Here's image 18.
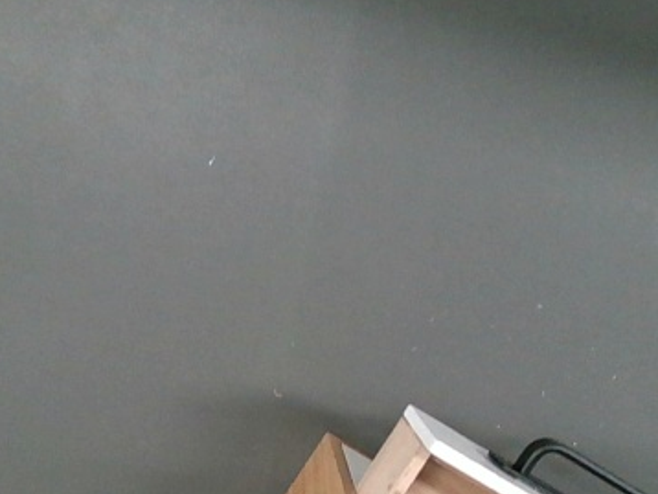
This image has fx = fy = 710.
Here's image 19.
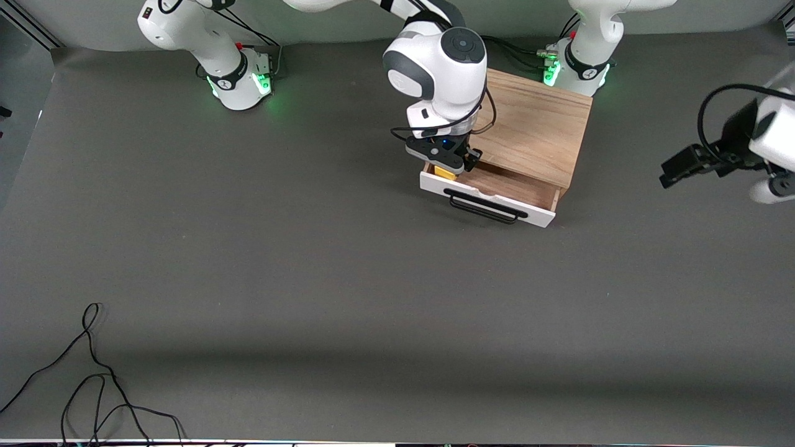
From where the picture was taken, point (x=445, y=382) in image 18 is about 62.6 cm away.
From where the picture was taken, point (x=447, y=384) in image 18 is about 62.6 cm away.
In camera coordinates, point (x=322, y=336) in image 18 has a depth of 61.4 cm.
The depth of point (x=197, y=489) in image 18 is 61.1 cm.
